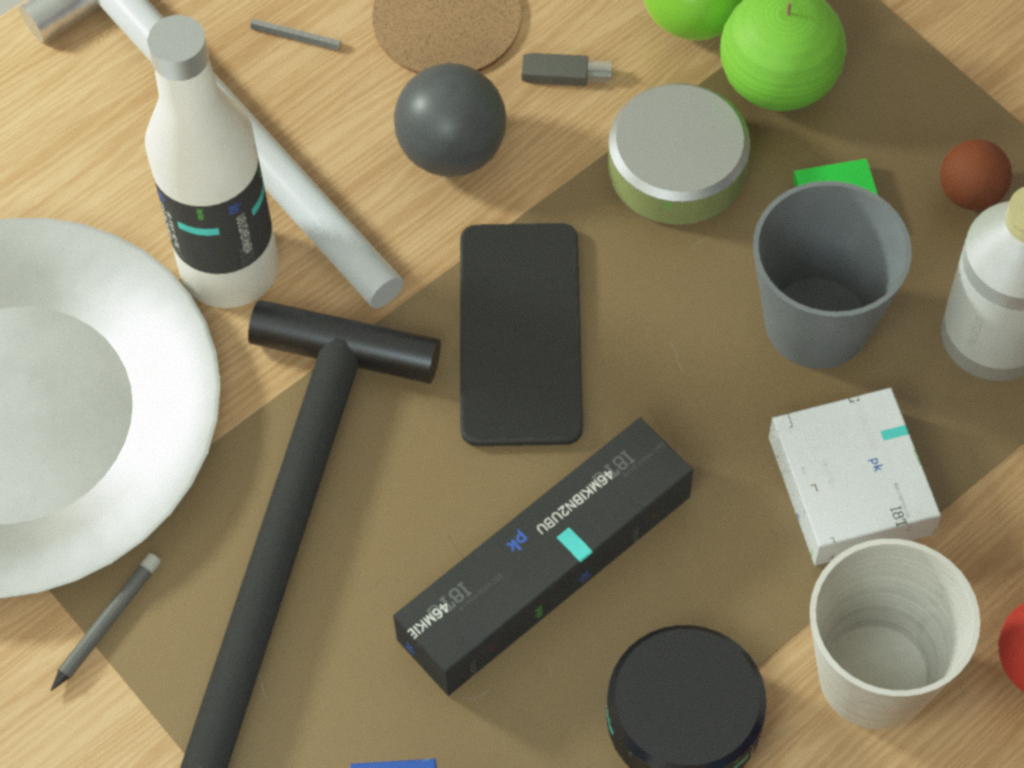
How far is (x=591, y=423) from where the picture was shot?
4.589 feet

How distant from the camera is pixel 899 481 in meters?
1.348

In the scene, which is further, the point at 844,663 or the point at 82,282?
the point at 82,282

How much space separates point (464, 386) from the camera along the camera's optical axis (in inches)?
55.19

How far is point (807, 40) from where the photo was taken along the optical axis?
144.1 centimetres

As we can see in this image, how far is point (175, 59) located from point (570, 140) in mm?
326

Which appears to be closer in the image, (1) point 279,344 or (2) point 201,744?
(2) point 201,744

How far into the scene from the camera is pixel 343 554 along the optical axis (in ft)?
4.470

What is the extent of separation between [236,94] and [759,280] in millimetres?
369

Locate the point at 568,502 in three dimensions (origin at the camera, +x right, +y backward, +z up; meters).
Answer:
(0.031, -1.333, -0.066)

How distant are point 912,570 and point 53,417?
50.1 cm

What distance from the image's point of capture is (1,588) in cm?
133.6

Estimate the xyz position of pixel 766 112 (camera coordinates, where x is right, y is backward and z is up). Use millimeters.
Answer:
(158, -1497, 169)

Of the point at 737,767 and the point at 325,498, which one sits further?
the point at 325,498

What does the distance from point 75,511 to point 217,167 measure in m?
0.218

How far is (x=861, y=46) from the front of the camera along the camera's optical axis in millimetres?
1519

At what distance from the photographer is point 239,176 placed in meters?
1.329
